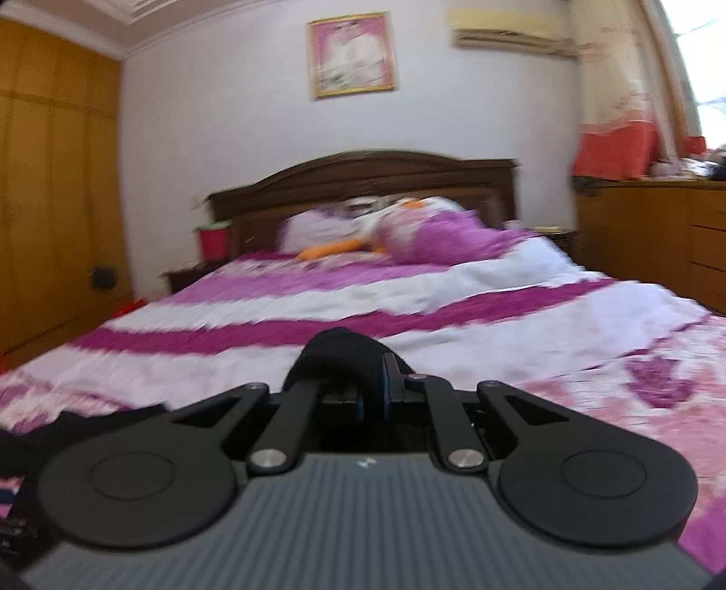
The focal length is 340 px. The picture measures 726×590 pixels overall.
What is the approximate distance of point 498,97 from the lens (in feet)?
6.51

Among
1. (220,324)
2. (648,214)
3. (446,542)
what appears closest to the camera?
(446,542)

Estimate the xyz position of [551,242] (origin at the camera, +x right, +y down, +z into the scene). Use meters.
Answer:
(1.130, -0.234, 1.866)

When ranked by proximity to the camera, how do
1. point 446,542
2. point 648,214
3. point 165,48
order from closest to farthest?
point 446,542
point 648,214
point 165,48

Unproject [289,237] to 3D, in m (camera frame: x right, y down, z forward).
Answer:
(-0.483, -0.261, 2.026)

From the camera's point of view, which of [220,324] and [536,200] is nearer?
[220,324]

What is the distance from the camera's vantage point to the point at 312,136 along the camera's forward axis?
6.948ft

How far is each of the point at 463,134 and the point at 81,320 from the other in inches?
116.78

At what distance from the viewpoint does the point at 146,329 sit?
0.84 meters

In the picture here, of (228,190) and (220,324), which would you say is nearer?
(220,324)

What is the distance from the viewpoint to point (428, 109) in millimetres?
2042

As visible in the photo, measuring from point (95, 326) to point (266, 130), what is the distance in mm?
1913

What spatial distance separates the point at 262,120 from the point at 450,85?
52.33 inches

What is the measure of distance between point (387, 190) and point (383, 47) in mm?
1055

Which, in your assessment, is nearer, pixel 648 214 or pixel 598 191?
pixel 648 214

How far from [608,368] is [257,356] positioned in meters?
0.54

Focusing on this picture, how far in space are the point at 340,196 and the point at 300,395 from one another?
2.15 m

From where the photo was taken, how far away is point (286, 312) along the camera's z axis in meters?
0.79

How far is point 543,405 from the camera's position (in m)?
0.07

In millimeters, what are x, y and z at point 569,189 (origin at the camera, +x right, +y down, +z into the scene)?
(1466, -661, 2090)

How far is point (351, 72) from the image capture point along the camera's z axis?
6.586 feet

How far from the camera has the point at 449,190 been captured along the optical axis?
2093mm

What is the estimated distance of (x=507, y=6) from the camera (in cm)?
175.8
